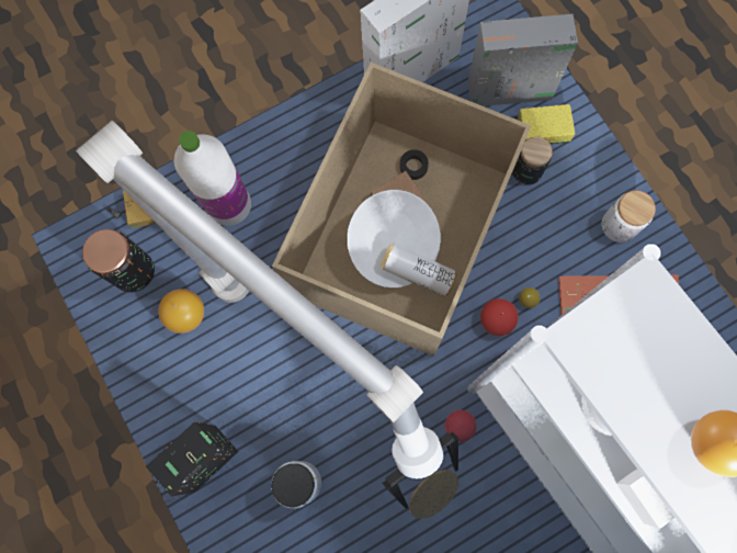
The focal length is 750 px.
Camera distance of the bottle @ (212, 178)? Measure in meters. 1.25 meters
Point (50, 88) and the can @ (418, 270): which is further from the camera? point (50, 88)
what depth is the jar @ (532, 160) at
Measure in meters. 1.39 meters
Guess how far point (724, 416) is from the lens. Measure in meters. 0.71 meters
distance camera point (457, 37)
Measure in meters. 1.47 meters
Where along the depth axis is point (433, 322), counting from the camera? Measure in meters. 1.42 meters
